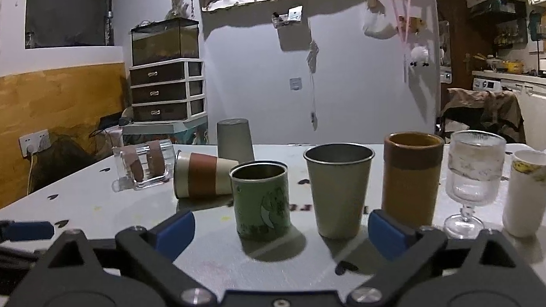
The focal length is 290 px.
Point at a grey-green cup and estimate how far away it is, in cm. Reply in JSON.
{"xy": [259, 182], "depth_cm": 32.9}
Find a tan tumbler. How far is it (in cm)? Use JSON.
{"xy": [413, 156], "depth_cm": 28.4}
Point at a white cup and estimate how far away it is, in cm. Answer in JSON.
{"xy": [532, 175], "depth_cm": 23.7}
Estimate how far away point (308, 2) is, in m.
1.225
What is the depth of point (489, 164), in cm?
25.9
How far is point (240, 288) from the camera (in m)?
0.262
